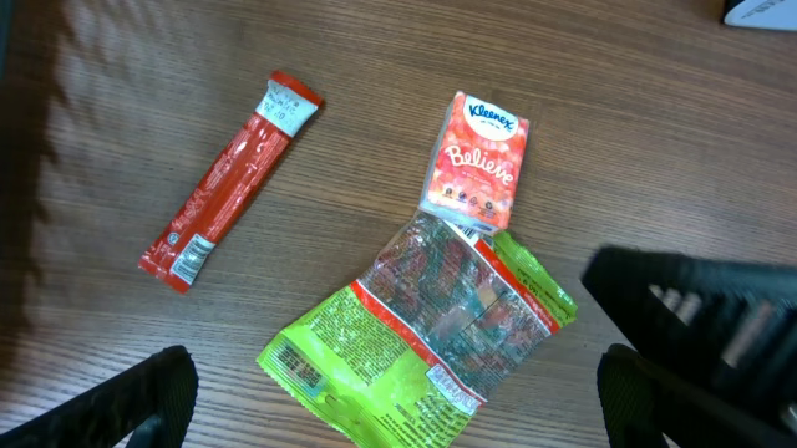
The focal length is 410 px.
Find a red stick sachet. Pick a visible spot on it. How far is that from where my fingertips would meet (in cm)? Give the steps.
Where the fingertips would meet: at (395, 367), depth ≈ 9.5 cm
Red stick sachet: at (172, 259), depth ≈ 25.2 cm
Forward = object depth − fingertip depth = 25.2 − 9.5 = 15.7 cm
Right of the fingertips ≈ -14.1 cm
Down from the fingertips ≈ -1.2 cm
Total distance = √(forward² + right² + down²) = √(15.7² + (-14.1)² + (-1.2)²) = 21.1 cm
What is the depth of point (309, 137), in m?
0.26
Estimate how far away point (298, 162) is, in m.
0.26
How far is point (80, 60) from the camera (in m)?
0.24
